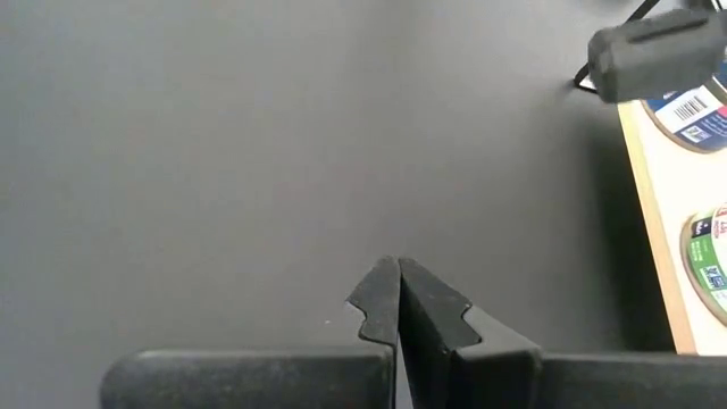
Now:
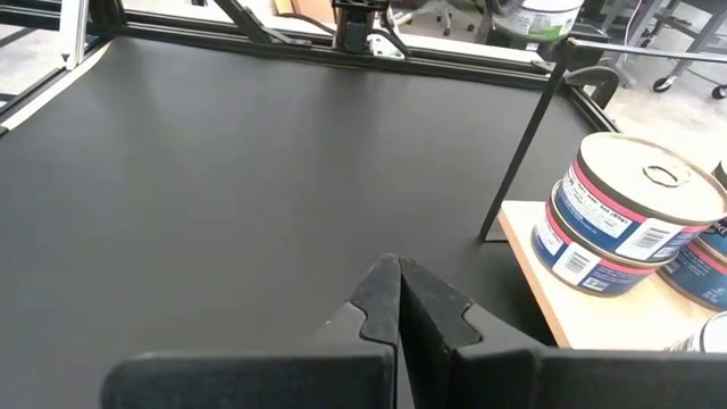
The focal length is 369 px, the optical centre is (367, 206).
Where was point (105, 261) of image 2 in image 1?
[149, 31]
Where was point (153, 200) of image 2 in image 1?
out of view
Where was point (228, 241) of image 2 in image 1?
[288, 34]
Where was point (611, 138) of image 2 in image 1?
out of view
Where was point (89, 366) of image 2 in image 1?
[152, 138]
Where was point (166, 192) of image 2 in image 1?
out of view
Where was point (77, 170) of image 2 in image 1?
out of view
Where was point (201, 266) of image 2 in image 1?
[259, 57]
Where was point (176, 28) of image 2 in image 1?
out of view
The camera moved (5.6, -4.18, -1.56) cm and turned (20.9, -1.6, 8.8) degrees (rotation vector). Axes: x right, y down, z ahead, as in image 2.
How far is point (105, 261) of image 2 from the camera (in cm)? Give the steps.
Match in image 1: (149, 31)
Lens distortion: small
With the camera's turn undone = (149, 31) rotated by (-20.9, 1.6, -8.8) degrees = (167, 208)
Disparity in x = 167 - 105 = 62 px
Pixels from centre = 167 - 367 = -200 px
Depth = (focal length * move right - pixels from centre * move ahead) / disparity = (369 * 5.6 - (-200) * (-1.56)) / 62 = (2066.4 - 312) / 62 = 1754.4 / 62 = 28.3 cm
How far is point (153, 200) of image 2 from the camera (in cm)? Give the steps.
Match in image 1: out of view, so can't triangulate
Depth ~ 33.1 cm
